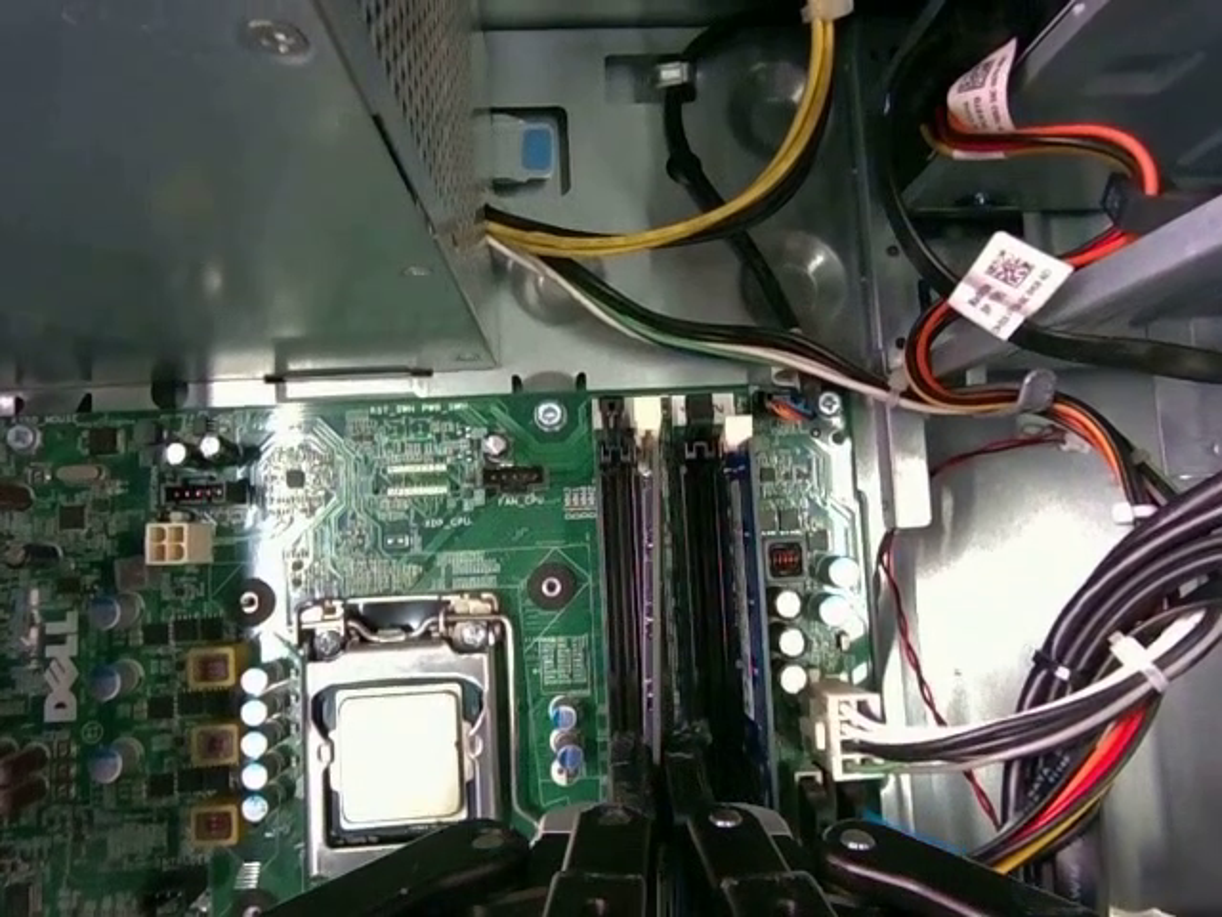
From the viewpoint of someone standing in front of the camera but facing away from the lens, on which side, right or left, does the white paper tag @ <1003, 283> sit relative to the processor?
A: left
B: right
B

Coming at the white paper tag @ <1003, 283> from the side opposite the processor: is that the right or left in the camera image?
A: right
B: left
A

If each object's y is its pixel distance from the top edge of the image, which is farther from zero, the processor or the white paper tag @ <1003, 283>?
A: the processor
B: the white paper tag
A

